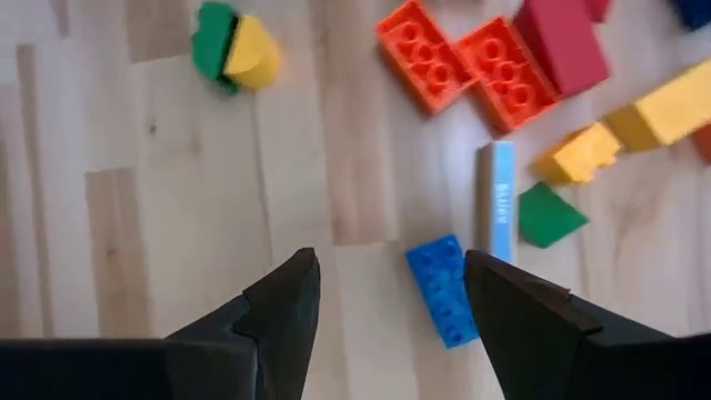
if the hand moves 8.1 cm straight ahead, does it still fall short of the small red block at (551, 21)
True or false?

true

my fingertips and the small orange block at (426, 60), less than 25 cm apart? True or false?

true

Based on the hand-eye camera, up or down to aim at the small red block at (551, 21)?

up

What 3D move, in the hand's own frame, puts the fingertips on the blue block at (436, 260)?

right by 3.4 cm; down by 5.4 cm; forward by 9.8 cm

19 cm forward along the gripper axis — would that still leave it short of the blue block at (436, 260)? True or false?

false

